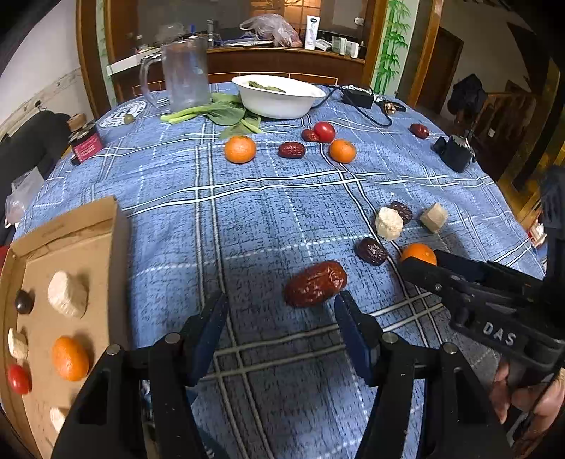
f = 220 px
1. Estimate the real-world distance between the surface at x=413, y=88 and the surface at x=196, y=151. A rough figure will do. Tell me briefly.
Straight line: 101 cm.
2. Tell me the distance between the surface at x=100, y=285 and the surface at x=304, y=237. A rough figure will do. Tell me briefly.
About 18 cm.
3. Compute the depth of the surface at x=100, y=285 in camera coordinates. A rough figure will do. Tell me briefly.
13 cm from the camera.
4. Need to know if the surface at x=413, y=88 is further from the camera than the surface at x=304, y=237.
Yes
